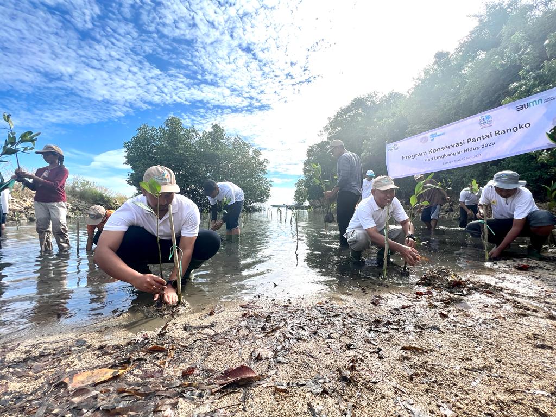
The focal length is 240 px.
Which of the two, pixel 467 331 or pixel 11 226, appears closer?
pixel 467 331

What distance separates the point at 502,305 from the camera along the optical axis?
1794 millimetres

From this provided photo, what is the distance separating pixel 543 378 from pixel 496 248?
3.07 meters

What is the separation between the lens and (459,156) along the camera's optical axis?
643 centimetres

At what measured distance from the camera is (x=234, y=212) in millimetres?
5820

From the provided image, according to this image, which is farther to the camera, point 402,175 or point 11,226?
point 11,226

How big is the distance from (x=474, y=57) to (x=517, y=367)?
18.7 metres

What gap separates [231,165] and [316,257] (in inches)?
920

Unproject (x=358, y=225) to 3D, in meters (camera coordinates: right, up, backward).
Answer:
(1.14, -0.24, -3.42)

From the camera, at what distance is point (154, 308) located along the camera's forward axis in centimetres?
200

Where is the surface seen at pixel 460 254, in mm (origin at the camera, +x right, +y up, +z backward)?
(2915, -732, -3820)

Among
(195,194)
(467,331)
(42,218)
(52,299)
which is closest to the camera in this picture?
(467,331)

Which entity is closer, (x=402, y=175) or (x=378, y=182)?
(x=378, y=182)

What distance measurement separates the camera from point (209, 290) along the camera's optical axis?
8.25 ft

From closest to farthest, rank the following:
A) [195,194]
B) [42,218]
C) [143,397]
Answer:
[143,397] → [42,218] → [195,194]

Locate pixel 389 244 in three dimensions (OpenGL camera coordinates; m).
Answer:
(1.31, -0.42, -2.80)

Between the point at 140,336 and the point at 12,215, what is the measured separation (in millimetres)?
18716

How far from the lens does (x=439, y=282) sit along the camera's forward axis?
2.31 m

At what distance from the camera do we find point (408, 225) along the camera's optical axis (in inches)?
124

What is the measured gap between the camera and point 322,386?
3.41 ft

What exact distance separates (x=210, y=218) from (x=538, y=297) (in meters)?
6.22

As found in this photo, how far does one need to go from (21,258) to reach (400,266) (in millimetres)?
6423

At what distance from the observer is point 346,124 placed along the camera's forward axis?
25672 mm
